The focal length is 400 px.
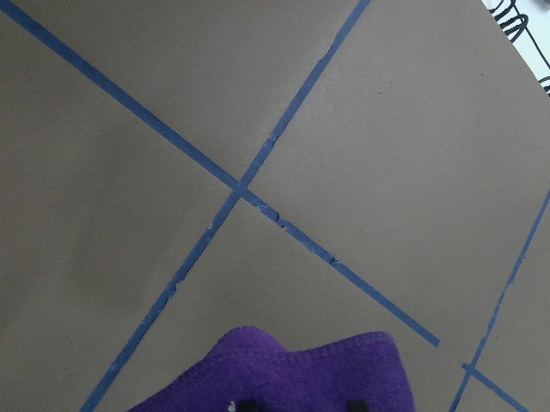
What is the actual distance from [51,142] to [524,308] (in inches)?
24.39

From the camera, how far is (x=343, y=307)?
429 mm

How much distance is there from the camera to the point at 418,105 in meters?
0.472

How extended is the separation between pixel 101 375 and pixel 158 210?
5.58 inches

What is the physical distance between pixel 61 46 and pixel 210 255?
0.678ft

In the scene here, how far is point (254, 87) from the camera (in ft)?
1.249

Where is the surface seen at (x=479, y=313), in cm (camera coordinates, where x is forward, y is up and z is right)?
(52.5, -13.9, 26.9)

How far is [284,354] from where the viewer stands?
0.591ft

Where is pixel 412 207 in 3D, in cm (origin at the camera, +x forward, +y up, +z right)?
(47.1, 0.1, 16.2)

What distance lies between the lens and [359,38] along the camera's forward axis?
17.06 inches

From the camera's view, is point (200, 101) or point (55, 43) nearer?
point (55, 43)

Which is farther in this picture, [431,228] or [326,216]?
[431,228]

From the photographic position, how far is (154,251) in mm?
342

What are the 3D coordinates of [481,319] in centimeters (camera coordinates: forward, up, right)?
(52.7, -14.7, 27.2)

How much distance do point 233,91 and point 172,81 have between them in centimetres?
5.6

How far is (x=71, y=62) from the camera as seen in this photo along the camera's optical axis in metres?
0.312

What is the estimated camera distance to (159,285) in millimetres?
344

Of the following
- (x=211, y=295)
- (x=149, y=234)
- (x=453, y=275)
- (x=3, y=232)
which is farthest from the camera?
(x=453, y=275)

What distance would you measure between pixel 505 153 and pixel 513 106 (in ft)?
0.223

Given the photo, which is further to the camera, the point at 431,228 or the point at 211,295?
the point at 431,228

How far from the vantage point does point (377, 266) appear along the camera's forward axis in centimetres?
44.9

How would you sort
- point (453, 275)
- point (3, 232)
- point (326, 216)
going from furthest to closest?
1. point (453, 275)
2. point (326, 216)
3. point (3, 232)

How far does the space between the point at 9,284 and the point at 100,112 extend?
14.8cm
